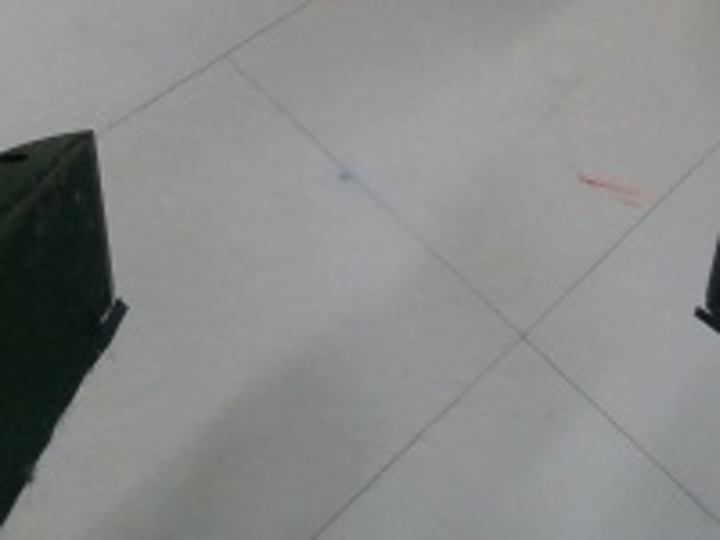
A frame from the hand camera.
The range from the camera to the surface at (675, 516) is 14.0 centimeters.
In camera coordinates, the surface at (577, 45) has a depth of 18.9 centimeters.
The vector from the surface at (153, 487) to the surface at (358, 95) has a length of 9.5 centimeters.
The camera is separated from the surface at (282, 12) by 18.6 centimeters.
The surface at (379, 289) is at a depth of 15.6 centimeters.
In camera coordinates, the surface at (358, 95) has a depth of 17.7 centimeters.
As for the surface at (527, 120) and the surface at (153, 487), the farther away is the surface at (527, 120).
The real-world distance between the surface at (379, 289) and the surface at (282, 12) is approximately 7.6 centimeters.
